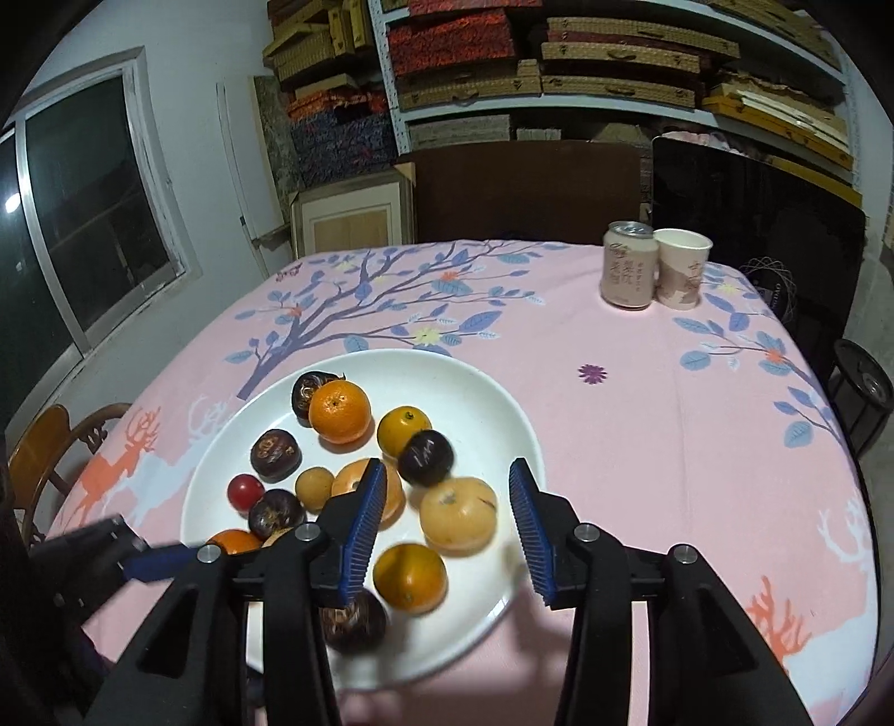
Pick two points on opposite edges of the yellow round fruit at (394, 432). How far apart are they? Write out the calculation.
True size ~ 3.6 cm
Opposite edges: (380, 445), (420, 410)
Apparent size = sqrt((420 - 380)**2 + (445 - 410)**2) = 53 px
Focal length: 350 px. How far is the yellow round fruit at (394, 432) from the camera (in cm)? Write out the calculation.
Depth = focal length * true size / apparent size = 350 * 3.6 / 53 = 23.8 cm
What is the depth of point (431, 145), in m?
1.112
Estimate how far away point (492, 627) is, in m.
0.150
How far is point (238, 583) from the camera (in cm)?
6.2
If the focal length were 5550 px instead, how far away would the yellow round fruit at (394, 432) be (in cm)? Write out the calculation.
Depth = focal length * true size / apparent size = 5550 * 3.6 / 53 = 377.0 cm
